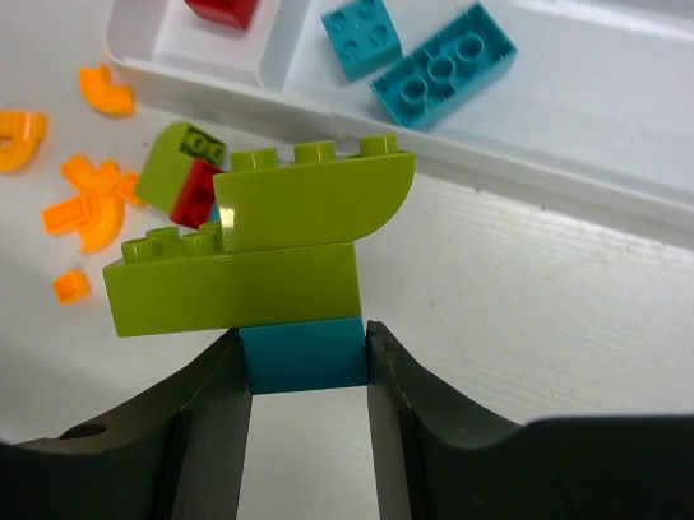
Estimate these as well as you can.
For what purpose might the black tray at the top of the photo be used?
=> The tray at the top of the photo is white, not black.
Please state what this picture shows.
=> The picture shows a dark gripper holding a stack of lime green and teal toy bricks above a pale surface, with further toy pieces nearby.
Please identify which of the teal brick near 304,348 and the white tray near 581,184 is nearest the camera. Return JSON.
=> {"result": "teal brick"}
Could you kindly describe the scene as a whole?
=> A gripper with two dark jaws holds a small stack of toy bricks, with a teal brick at the bottom and two lime green pieces above it. On the left, several orange pieces lie on a pale surface near a lime green piece and a red piece. At the top, a white tray with a divider contains teal bricks and a red piece.
